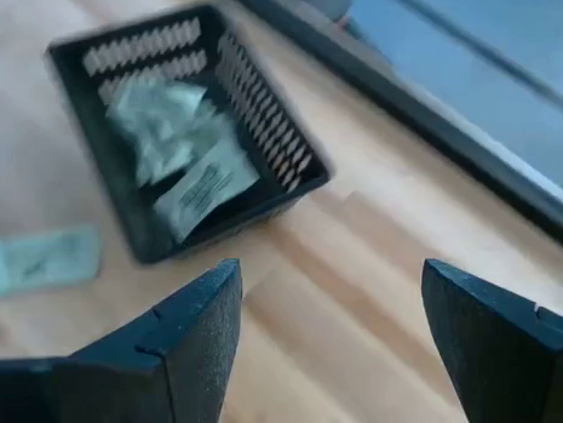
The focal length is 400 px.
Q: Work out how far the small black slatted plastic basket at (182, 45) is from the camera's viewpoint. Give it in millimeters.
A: 274 mm.
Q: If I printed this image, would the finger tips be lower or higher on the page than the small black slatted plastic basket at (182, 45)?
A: Lower.
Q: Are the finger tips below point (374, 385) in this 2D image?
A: No.
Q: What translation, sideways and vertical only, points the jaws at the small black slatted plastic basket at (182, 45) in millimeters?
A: Left by 94 mm, up by 64 mm.
